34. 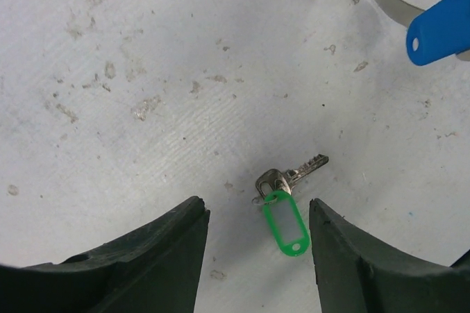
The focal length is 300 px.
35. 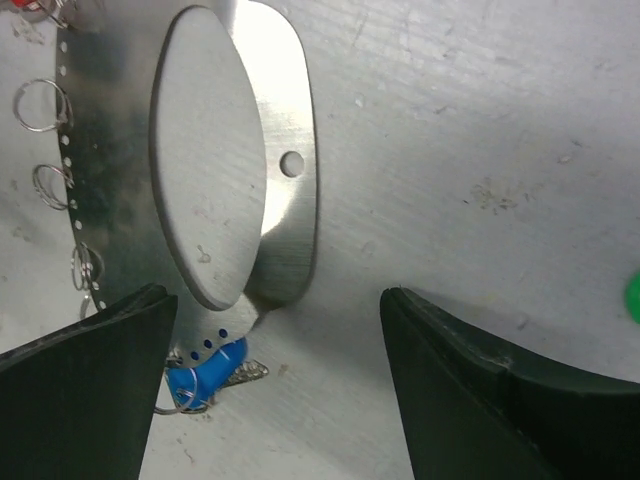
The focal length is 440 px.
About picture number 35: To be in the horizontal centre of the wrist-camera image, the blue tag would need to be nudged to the right.
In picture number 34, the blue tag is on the right.
